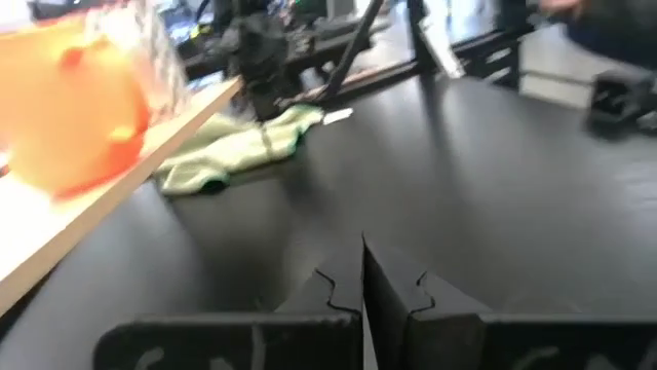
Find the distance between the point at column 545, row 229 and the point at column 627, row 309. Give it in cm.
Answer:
~8.3 centimetres
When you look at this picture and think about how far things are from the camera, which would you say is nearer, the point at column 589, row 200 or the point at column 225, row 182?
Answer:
the point at column 589, row 200
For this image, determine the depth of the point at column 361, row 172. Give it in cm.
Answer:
~43.8 centimetres
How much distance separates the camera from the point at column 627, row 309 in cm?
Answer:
~19.3 centimetres
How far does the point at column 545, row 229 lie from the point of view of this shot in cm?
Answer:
~26.7 centimetres
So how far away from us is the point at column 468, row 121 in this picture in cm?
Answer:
~47.0 centimetres
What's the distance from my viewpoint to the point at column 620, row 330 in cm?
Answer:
~3.5 centimetres
